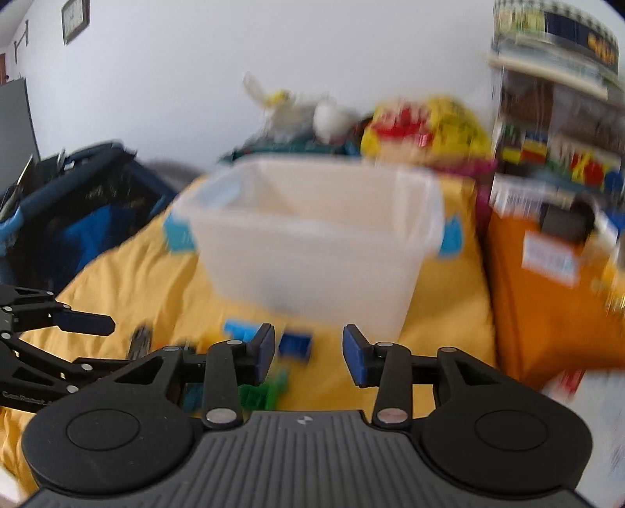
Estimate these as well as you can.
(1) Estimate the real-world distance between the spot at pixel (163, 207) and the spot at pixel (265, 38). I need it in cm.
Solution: 60.5 centimetres
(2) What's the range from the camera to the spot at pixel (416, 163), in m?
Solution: 0.458 metres
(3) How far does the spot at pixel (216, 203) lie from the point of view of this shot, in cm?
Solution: 33.4 centimetres
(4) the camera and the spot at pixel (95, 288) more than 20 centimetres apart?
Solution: yep
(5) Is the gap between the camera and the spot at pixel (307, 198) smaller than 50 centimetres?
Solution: yep
